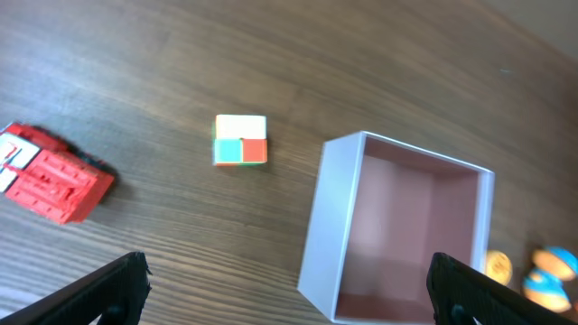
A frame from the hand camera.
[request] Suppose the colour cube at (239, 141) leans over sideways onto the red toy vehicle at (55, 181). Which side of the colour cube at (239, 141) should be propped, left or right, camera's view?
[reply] Left.
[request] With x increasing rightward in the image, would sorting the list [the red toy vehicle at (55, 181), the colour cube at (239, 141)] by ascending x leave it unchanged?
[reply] Yes.
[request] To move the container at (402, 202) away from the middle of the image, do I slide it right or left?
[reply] Right.
